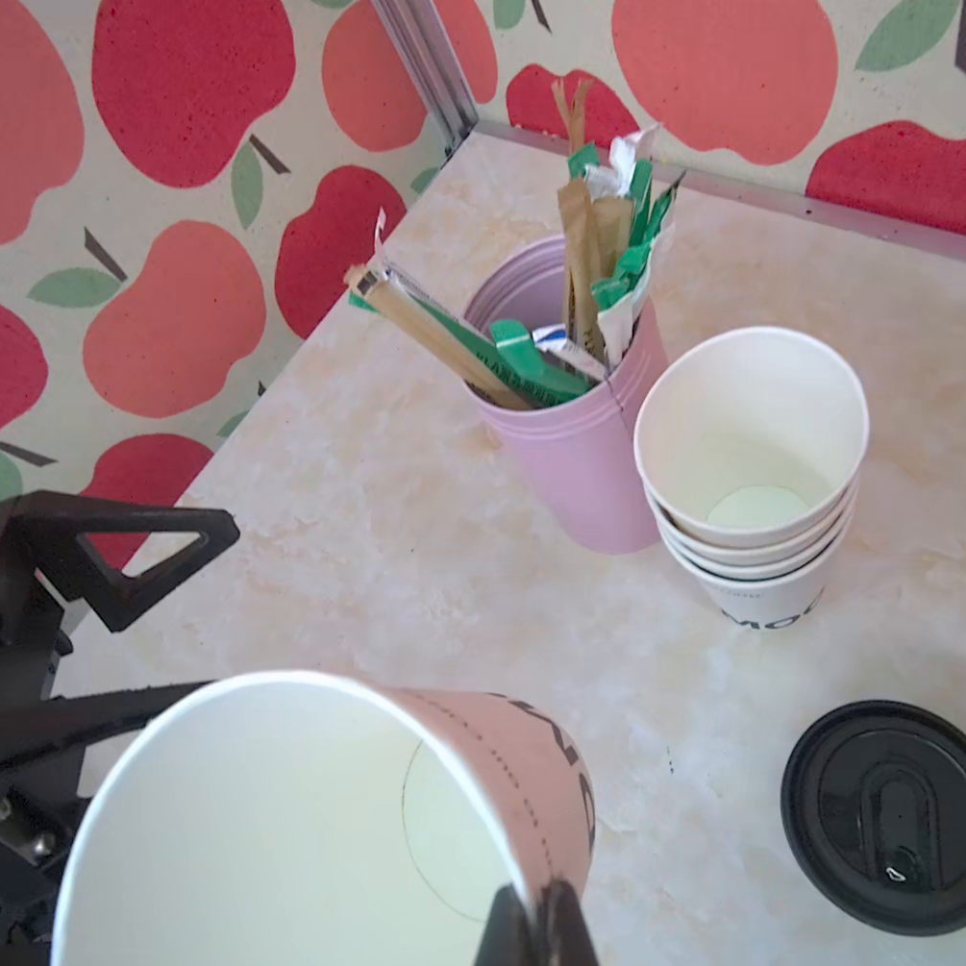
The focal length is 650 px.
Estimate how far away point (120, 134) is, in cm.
52.6
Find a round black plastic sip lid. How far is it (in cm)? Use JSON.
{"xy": [897, 799], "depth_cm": 27.8}
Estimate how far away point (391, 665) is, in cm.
47.0
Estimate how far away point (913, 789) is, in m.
0.276
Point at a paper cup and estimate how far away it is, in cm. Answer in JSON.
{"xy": [313, 823], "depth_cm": 14.9}
